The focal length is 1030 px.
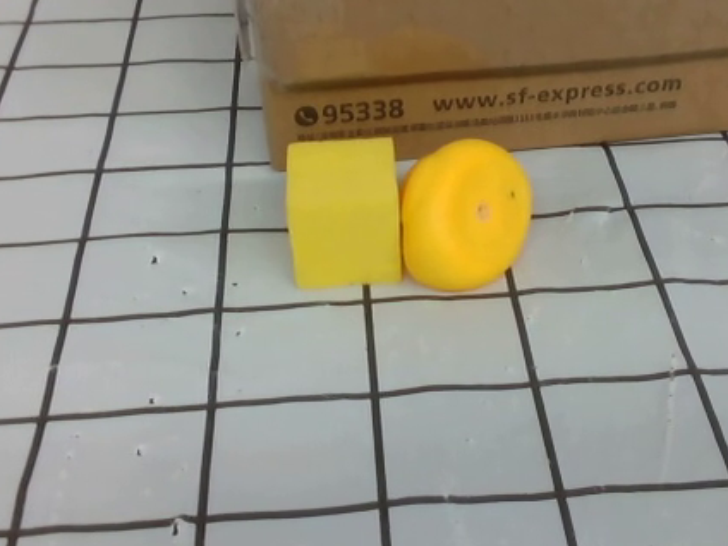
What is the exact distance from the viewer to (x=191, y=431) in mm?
301

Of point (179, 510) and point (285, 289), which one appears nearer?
point (179, 510)

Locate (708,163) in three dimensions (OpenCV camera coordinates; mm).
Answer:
(130, -41, 389)

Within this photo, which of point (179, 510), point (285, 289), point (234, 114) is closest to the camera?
point (179, 510)

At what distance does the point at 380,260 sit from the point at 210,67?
0.522ft

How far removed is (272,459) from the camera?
0.29 meters

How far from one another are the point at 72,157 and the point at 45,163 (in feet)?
0.03

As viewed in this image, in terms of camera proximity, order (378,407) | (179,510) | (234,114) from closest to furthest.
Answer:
(179,510), (378,407), (234,114)

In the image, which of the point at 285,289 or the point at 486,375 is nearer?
the point at 486,375

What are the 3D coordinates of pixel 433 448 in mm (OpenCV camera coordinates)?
(20, 50, 293)

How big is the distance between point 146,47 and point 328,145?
0.16 m

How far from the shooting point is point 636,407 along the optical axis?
30.2cm

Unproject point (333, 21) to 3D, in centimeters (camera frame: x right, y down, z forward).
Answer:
(-1.0, -8.4, 34.6)

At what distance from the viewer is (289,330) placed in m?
0.33

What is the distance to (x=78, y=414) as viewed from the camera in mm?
308

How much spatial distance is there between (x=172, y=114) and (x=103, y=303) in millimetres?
111

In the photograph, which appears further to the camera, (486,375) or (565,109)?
(565,109)

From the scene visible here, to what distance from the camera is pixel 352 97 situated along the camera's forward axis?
0.37 m

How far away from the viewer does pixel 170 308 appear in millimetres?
340

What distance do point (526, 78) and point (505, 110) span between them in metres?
0.01

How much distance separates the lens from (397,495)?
28.2cm

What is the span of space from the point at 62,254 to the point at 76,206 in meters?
0.03

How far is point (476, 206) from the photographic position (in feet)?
1.07
